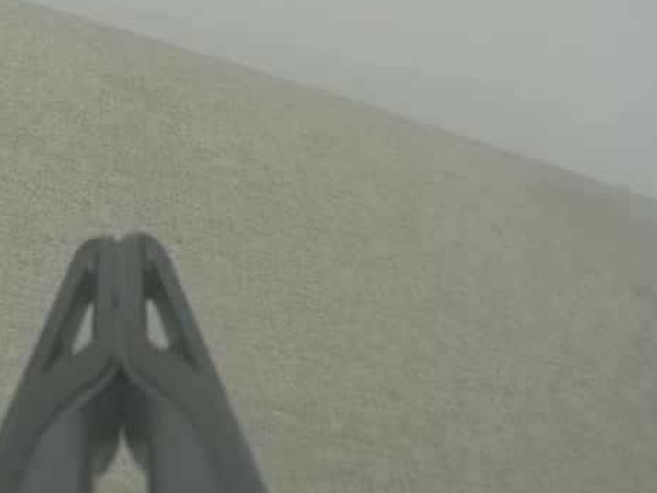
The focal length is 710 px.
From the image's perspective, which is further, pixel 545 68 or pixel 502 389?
pixel 545 68

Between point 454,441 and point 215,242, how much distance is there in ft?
0.381

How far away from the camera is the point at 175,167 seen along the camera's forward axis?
0.321m

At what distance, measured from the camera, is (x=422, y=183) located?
16.47 inches

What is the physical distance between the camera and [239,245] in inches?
11.76

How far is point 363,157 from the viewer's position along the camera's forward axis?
41.3 centimetres

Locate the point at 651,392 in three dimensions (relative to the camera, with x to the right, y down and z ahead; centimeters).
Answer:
(14.1, 6.5, 36.2)

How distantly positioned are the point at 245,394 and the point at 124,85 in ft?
0.649

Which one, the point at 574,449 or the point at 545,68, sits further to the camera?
the point at 545,68

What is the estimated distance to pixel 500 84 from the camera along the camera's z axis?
0.742 metres

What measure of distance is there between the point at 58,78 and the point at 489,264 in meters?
0.236

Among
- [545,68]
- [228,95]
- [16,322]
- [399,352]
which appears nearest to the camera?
[16,322]

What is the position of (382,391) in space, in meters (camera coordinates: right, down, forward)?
(0.019, 0.053, 0.278)

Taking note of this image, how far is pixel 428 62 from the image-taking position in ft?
2.330

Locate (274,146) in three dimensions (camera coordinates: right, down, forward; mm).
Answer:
(-29, -54, 379)

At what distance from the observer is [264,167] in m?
0.356

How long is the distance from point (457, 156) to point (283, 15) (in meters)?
0.260

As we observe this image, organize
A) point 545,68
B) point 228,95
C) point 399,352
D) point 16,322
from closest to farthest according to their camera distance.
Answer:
point 16,322
point 399,352
point 228,95
point 545,68

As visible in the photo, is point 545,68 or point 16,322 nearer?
point 16,322

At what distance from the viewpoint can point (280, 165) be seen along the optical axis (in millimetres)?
365

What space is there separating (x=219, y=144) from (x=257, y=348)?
130 mm

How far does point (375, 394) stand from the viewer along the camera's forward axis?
274 millimetres

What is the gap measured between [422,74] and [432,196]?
1.110ft
